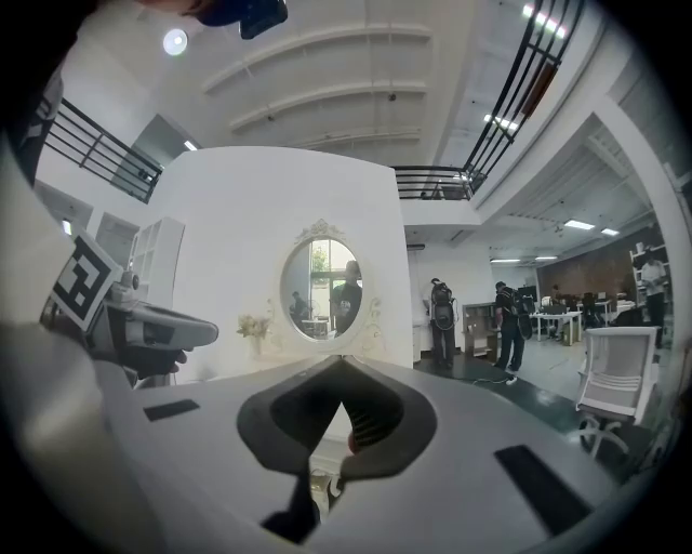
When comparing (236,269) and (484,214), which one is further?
(484,214)

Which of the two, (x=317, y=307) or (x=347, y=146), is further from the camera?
(x=347, y=146)

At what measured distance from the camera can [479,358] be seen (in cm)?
252.4

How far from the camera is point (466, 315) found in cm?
313.6

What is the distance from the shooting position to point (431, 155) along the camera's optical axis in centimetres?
351.0

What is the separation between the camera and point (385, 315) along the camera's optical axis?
31.45 inches

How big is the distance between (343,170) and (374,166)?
0.720 feet

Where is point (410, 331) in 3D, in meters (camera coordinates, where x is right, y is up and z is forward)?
(0.335, -0.291, 0.786)

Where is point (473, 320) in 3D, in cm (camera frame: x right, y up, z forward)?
(288.4, -103.0, 307.4)

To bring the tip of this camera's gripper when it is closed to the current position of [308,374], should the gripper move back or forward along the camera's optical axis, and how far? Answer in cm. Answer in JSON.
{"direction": "back", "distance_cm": 2.7}

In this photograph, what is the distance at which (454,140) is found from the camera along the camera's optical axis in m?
2.927

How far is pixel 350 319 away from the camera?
82.9cm

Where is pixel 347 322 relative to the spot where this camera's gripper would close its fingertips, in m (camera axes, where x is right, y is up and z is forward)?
(0.019, -0.195, 0.722)

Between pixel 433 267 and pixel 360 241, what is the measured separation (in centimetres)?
323.6

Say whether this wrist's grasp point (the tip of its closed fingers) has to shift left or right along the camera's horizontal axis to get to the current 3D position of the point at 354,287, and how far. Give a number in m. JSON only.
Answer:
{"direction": "right", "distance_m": 0.053}

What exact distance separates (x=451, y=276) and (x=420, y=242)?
3.536ft

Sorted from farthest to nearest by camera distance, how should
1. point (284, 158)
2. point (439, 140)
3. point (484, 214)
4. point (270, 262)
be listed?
1. point (439, 140)
2. point (484, 214)
3. point (284, 158)
4. point (270, 262)

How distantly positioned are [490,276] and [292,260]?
14.719ft

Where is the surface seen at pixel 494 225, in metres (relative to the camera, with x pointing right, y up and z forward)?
(2.618, 0.871, 2.211)

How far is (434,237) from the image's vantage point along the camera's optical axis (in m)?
3.112

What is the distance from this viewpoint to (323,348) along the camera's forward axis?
78.6 centimetres

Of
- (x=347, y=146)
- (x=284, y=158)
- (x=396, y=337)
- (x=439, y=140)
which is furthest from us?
(x=347, y=146)

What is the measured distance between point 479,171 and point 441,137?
1674 millimetres

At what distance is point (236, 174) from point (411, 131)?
500.4cm

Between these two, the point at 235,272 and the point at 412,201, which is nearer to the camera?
the point at 235,272

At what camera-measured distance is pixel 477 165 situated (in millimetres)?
2134

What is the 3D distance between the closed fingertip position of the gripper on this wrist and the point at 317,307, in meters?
0.791
